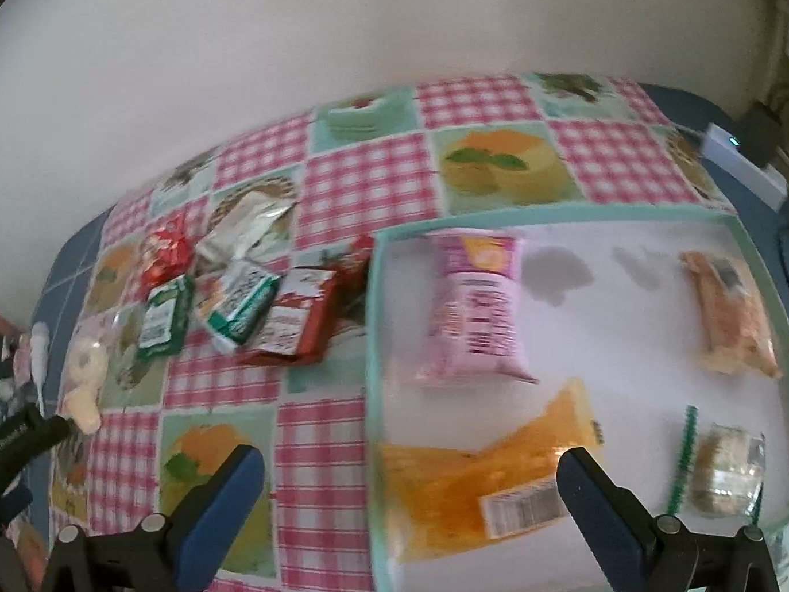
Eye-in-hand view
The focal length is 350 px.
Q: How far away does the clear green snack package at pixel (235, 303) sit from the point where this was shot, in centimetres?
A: 22.9 cm.
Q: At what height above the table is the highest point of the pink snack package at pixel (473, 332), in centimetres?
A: 3.9 cm.
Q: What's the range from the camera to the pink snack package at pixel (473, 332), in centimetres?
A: 17.4 cm.
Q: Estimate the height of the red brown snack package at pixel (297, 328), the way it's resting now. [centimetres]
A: 2.4 cm.
